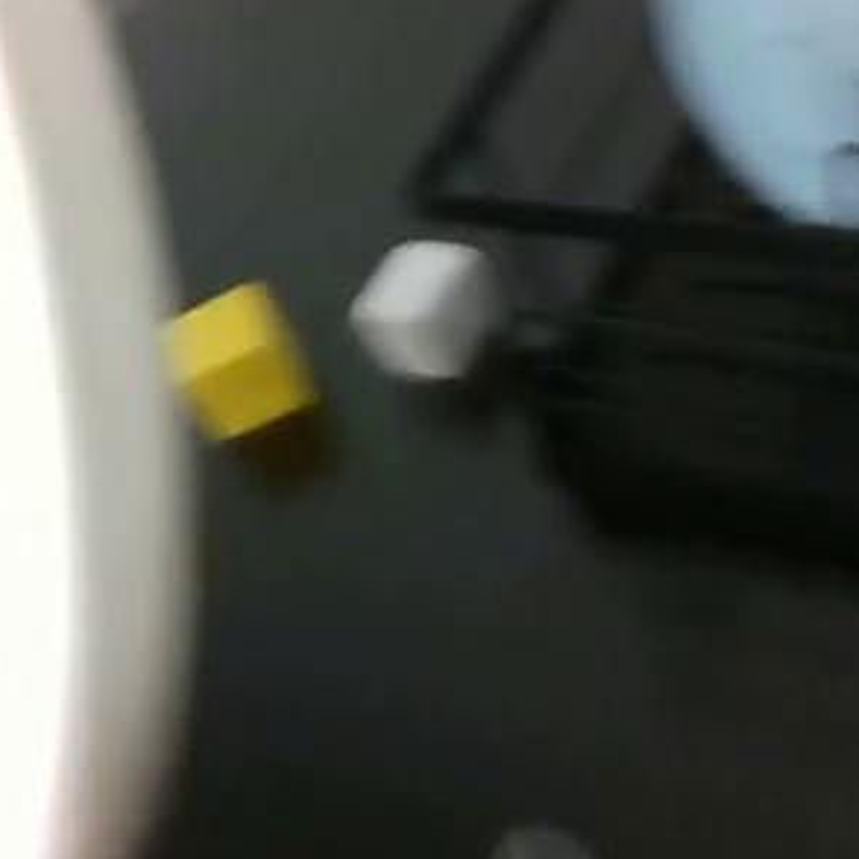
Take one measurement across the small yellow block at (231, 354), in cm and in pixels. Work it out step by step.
Actual size ≈ 5.1 cm
Endpoints: (207, 302), (266, 426)
Size in pixels = √((266 − 207)² + (426 − 302)²) = 137 px
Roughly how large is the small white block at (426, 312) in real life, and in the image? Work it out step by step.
Actual size ≈ 5.2 cm
Endpoints: (388, 371), (470, 247)
Size in pixels = √((470 − 388)² + (371 − 247)²) = 149 px
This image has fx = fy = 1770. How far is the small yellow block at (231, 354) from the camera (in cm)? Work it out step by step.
Distance from the camera = focal length × actual size / size in pixels = 1770 × 5.1 / 137 = 65.9 cm
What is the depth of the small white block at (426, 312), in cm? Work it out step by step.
Distance from the camera = focal length × actual size / size in pixels = 1770 × 5.2 / 149 = 61.8 cm
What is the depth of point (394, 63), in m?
0.723
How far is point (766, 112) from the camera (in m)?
0.514
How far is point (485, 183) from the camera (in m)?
0.657
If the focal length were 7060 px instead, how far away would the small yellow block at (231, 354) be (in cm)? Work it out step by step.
Distance from the camera = focal length × actual size / size in pixels = 7060 × 5.1 / 137 = 262.8 cm
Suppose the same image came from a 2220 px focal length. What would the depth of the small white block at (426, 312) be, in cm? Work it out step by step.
Distance from the camera = focal length × actual size / size in pixels = 2220 × 5.2 / 149 = 77.5 cm
